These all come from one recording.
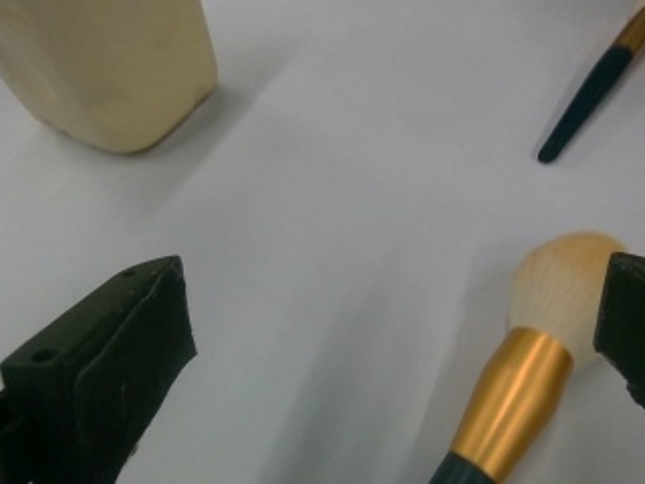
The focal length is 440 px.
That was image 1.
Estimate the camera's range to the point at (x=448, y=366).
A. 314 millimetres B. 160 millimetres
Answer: B
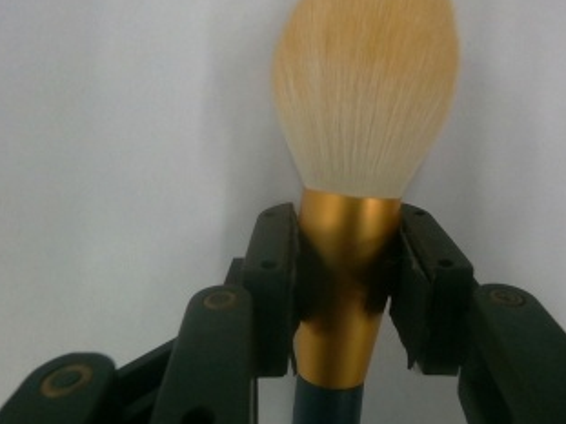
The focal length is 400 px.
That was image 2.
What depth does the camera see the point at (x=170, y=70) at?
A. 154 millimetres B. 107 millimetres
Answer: B
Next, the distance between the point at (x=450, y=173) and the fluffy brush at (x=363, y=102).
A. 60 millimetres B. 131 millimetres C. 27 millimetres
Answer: A
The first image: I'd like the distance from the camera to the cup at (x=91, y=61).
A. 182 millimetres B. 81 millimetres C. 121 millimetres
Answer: A
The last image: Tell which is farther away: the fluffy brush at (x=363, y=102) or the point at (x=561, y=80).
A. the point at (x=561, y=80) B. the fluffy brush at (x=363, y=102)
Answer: A
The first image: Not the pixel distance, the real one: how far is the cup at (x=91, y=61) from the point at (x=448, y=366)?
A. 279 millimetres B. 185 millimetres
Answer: B
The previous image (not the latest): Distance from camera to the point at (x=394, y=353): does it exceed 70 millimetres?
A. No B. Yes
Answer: B
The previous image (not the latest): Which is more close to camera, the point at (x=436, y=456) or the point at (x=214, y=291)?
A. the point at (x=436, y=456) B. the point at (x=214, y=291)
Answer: A
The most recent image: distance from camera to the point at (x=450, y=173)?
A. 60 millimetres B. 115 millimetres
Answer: B
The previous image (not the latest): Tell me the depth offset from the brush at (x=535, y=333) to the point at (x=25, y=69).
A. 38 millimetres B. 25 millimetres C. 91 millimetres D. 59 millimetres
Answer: D
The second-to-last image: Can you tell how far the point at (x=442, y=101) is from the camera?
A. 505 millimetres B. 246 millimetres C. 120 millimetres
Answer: B
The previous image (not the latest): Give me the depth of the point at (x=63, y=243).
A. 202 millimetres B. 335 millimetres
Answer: A
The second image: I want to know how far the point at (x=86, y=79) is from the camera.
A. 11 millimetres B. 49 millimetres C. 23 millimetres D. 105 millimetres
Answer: D
